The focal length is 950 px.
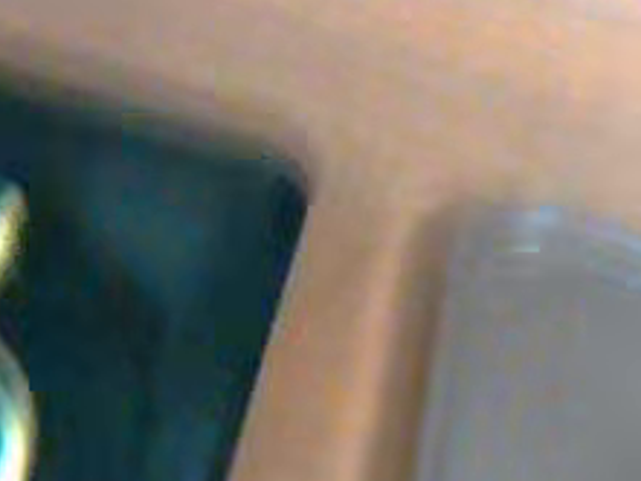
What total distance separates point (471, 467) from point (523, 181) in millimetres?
152

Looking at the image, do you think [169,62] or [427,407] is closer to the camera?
[427,407]

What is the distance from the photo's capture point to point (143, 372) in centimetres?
33.6

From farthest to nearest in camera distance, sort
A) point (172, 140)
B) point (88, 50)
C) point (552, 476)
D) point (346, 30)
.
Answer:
point (346, 30) → point (88, 50) → point (172, 140) → point (552, 476)

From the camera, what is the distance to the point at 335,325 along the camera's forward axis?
36.6 cm

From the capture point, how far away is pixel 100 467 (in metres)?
0.312

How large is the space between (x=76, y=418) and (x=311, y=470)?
0.265 ft

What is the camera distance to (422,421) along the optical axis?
1.132 ft

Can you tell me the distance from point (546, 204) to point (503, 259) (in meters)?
0.045

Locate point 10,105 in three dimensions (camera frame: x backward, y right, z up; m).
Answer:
(-0.372, -0.117, 0.051)

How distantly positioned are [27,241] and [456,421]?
0.568 ft

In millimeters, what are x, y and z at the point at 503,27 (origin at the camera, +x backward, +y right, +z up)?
(-504, 99, 115)

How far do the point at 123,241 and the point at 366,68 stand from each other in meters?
0.160

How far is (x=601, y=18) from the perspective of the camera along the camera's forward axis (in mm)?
526

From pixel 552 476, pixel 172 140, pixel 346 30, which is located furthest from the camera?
pixel 346 30

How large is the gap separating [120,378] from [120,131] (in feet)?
0.313

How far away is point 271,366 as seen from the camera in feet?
1.147

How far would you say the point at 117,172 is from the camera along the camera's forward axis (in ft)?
1.248

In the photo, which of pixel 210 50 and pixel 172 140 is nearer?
pixel 172 140

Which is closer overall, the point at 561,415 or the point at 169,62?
the point at 561,415

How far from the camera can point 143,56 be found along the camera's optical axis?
0.439m

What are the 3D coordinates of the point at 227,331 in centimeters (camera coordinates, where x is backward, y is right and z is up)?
(-35.1, -3.3, -3.4)

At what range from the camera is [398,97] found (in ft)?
1.489
